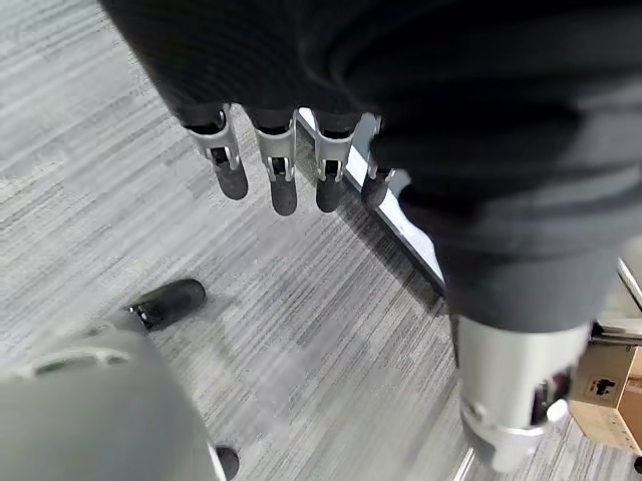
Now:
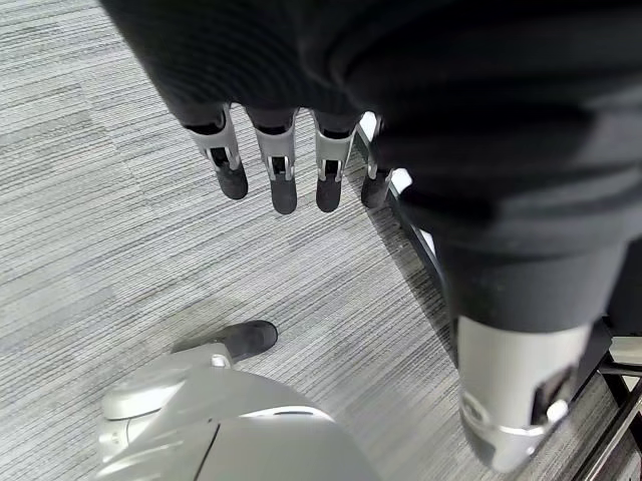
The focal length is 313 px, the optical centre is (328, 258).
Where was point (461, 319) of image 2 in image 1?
on the gripper
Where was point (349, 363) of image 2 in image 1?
[288, 299]
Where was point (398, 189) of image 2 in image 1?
hidden
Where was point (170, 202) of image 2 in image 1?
[30, 172]
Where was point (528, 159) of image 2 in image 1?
on the gripper
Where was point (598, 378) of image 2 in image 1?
hidden
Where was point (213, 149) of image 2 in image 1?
on the gripper
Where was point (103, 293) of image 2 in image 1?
out of view
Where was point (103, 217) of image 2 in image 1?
out of view
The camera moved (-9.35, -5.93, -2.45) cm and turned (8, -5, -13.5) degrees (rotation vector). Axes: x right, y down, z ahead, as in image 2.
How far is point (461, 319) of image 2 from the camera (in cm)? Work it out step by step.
In image 1: it moves with the camera, so can't triangulate
Depth by eye ~ 7.8 cm
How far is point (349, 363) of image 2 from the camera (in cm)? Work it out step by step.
In image 1: (288, 299)
Lens distortion: small
With the camera's turn undone = (288, 299) rotated by (-8, 5, 13.5) degrees = (301, 336)
Parallax in x = 301 - 349 = -48 px
Pixels from centre = 301 - 328 = -27 px
Depth = (focal length * move right - pixels from centre * move ahead) / parallax = (313 * (-9.35) - (-27) * (-2.45)) / (-48) = (-2926.55 - 66.15) / (-48) = -2992.7 / (-48) = 62.3 cm
